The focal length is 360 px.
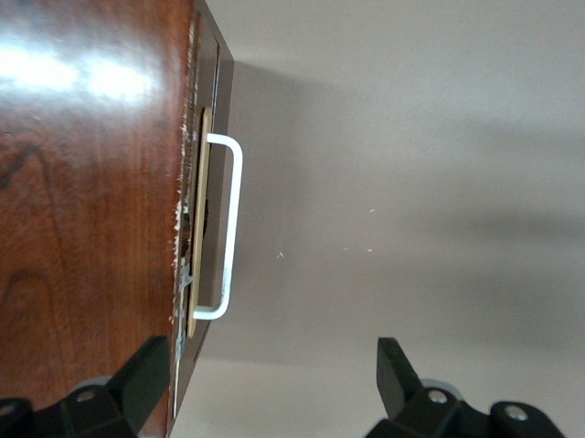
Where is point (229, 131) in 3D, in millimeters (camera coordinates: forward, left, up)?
(445, 82, 115)

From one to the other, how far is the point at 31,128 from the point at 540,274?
606mm

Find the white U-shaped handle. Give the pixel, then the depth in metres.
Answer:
[229, 224], 0.309 metres

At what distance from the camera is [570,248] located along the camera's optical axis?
1.627 ft

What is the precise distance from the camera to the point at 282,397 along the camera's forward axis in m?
0.53

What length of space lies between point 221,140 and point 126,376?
0.691ft

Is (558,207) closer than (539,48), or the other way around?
(539,48)

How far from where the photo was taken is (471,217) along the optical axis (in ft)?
1.58

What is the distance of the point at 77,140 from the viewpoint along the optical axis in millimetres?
234

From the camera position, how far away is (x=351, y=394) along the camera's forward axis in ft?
1.74

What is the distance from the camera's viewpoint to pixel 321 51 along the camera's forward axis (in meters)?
0.43

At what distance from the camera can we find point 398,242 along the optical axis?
1.591 ft

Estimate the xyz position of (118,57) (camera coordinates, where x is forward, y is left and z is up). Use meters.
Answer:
(0.224, 0.113, 0.106)

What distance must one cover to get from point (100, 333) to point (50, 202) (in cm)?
10.2

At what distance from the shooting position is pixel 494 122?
0.46 m

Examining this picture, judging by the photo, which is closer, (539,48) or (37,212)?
(37,212)

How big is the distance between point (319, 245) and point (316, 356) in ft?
0.55

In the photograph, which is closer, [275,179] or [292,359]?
[275,179]
